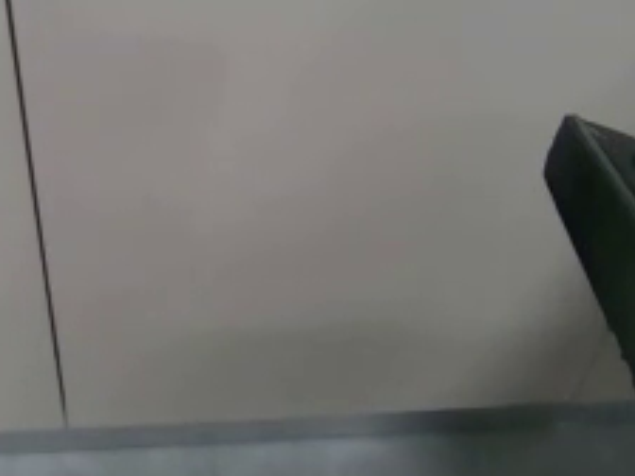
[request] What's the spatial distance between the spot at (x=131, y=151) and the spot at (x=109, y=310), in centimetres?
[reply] It's about 14.0 centimetres.
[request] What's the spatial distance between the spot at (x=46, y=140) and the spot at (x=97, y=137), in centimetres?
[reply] It's about 2.9 centimetres.
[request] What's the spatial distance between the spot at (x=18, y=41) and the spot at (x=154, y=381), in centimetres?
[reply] It's about 31.0 centimetres.
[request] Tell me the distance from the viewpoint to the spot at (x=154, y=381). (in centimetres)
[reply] Close to 68.3 centimetres.
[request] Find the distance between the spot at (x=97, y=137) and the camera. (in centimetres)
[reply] The depth is 50.9 centimetres.
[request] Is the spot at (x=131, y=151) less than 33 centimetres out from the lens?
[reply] nope
